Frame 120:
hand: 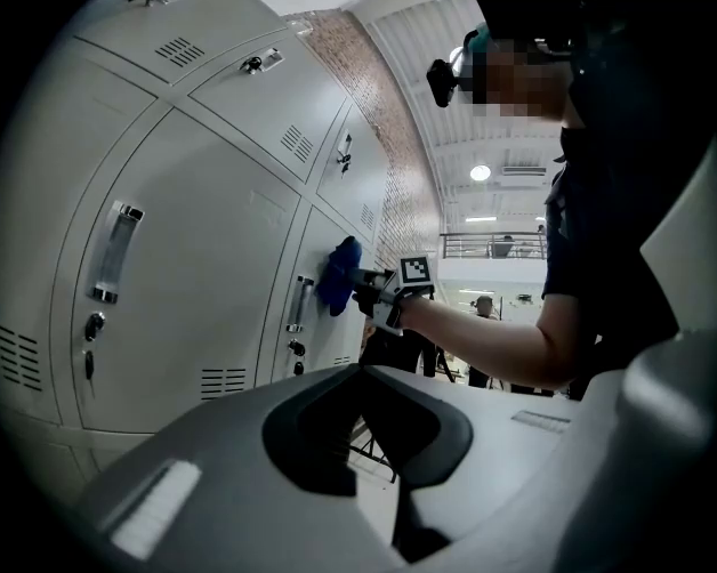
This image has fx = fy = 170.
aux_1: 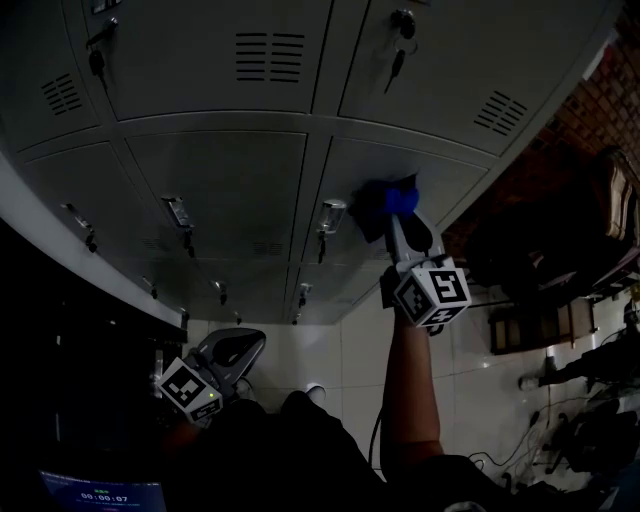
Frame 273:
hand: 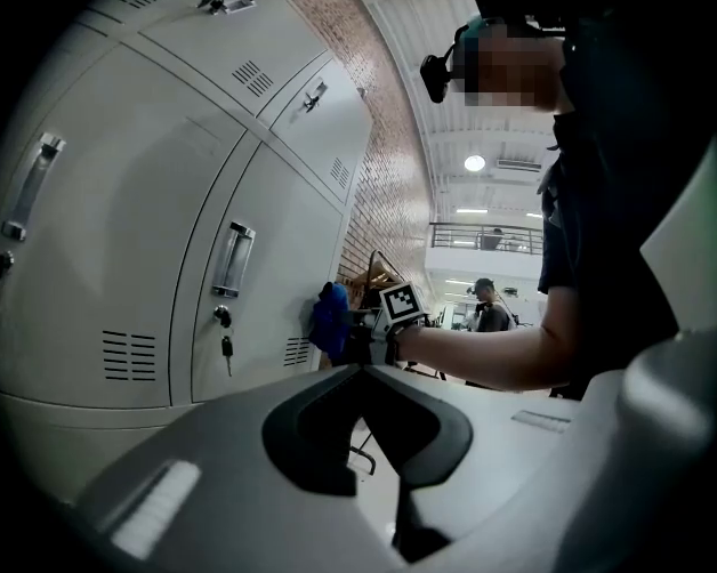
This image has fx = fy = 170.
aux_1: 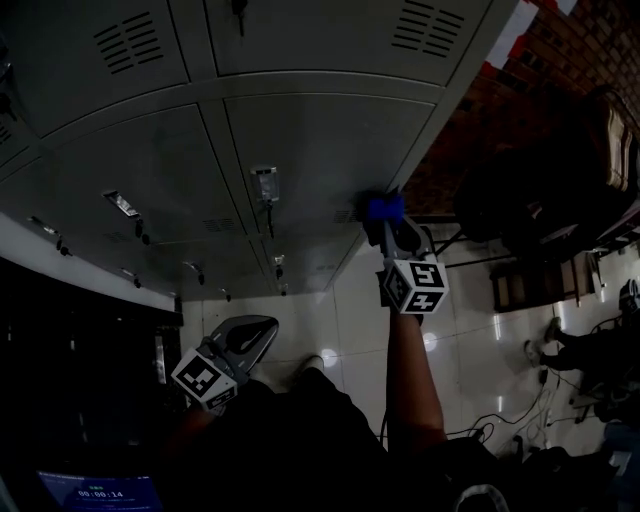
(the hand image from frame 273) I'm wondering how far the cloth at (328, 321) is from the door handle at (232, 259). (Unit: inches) Approx. 8.7 in
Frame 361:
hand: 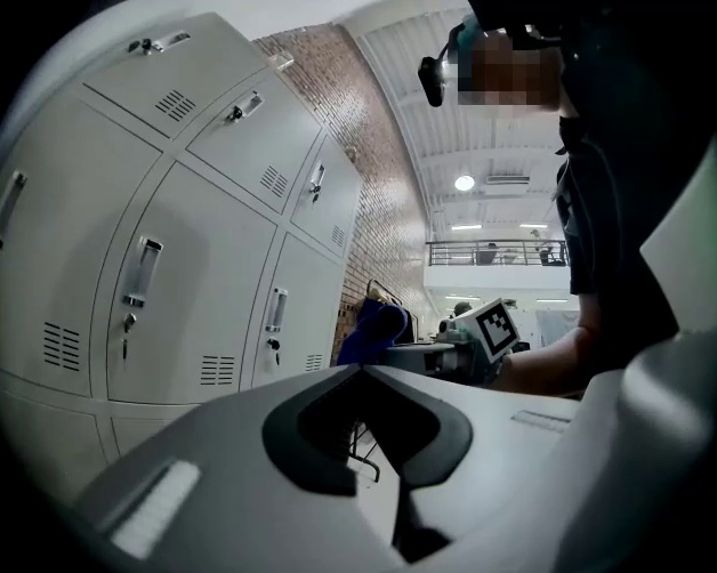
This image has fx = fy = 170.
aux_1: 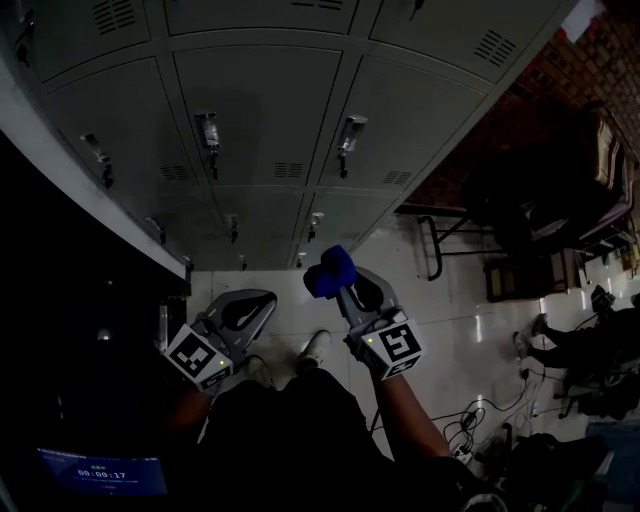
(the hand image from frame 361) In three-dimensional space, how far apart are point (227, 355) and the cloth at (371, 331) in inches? Approx. 12.3 in
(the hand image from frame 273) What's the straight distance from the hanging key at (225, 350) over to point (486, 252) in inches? Approx. 207.7 in
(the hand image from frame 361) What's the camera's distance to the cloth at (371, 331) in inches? Approx. 7.2 in
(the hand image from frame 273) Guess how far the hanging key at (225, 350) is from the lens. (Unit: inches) Approx. 7.8 in
